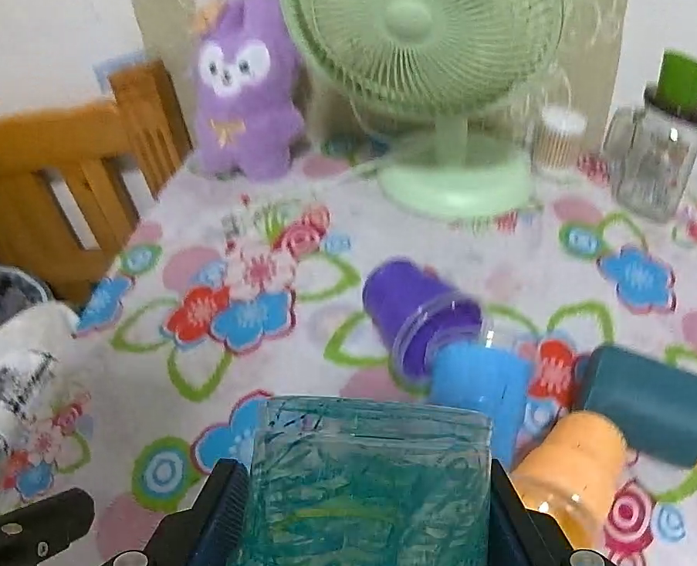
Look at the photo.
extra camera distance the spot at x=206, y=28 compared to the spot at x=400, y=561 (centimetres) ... 41
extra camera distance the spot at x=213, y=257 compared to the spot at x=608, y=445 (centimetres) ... 23
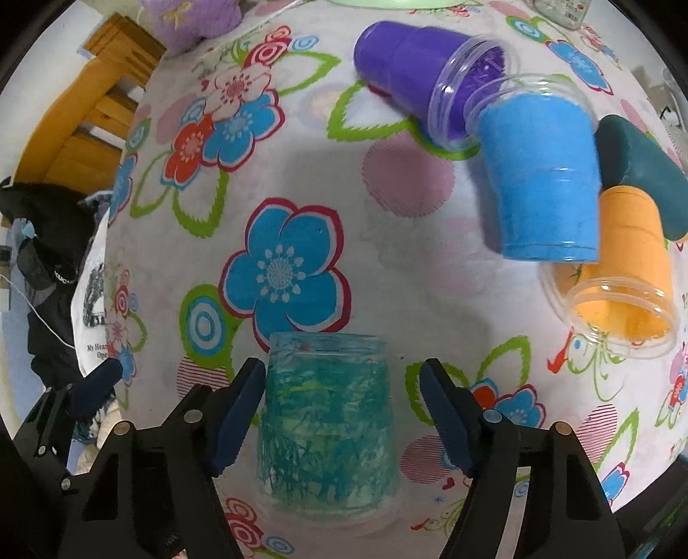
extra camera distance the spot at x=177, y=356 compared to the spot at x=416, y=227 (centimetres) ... 3
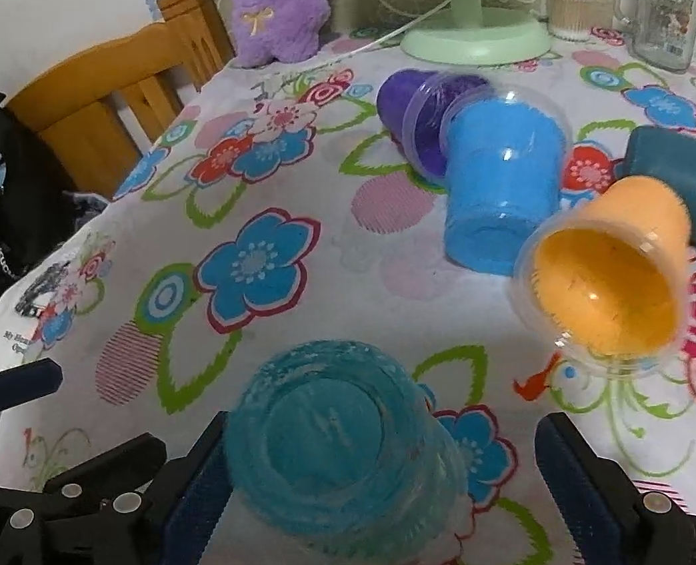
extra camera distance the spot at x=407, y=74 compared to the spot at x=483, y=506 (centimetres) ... 12
